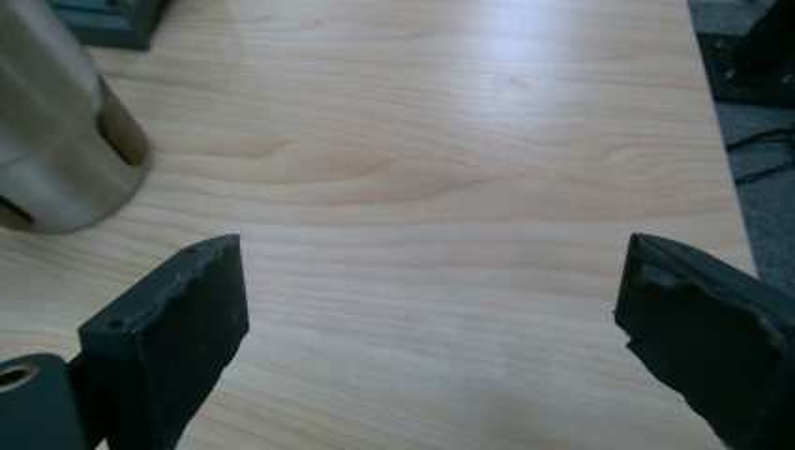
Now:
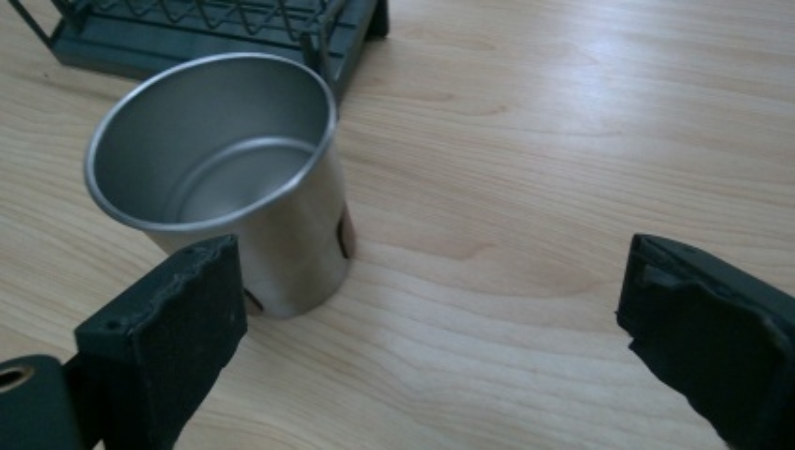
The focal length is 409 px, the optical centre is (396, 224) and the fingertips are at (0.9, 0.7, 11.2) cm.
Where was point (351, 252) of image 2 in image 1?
[139, 161]
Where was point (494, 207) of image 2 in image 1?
[297, 109]
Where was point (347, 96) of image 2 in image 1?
[161, 26]
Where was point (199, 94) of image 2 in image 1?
out of view
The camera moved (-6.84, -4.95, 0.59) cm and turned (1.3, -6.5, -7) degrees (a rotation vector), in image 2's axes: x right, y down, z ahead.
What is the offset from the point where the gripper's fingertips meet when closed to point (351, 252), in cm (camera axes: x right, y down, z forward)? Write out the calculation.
In image 1: (139, 161)
Lens distortion: small
Without the rotation = (139, 161) rotated by (-1.3, 6.5, 7) degrees = (209, 148)
Shift in x = 209 - 351 = -142 px
Pixels from centre = 209 - 396 = -187 px
Depth = (focal length * move right - pixels from centre * move ahead) / shift = (409 * (-6.84) - (-187) * 0.59) / (-142) = (-2797.56 - (-110.33)) / (-142) = -2687.23 / (-142) = 18.9 cm
Right of the camera = (x - centre x) * depth / focal length = (351 - 396) * 18.9 / 409 = -2.1 cm
Down from the camera = (y - centre y) * depth / focal length = (252 - 224) * 18.9 / 409 = 1.3 cm
From the fingertips = (right, down, depth) - fingertips = (-2.1, 1.3, 18.9) - (0.9, 0.7, 11.2) = (-3.0, 0.6, 7.7) cm
If I closed now, would that point be between the fingertips? no
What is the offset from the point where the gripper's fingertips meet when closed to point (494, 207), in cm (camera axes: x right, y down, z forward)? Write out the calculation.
In image 1: (297, 109)
Lens distortion: small
Without the rotation = (297, 109) rotated by (-1.3, 6.5, 7) degrees = (359, 113)
Shift in x = 359 - 494 = -135 px
Pixels from centre = 359 - 396 = -37 px
Depth = (focal length * move right - pixels from centre * move ahead) / shift = (409 * (-6.84) - (-37) * 0.59) / (-135) = (-2797.56 - (-21.83)) / (-135) = -2775.73 / (-135) = 20.6 cm
Right of the camera = (x - centre x) * depth / focal length = (494 - 396) * 20.6 / 409 = 4.9 cm
Down from the camera = (y - centre y) * depth / focal length = (207 - 224) * 20.6 / 409 = -0.9 cm
From the fingertips = (right, down, depth) - fingertips = (4.9, -0.9, 20.6) - (0.9, 0.7, 11.2) = (4.0, -1.6, 9.4) cm
If I closed now, would that point be between the fingertips? no
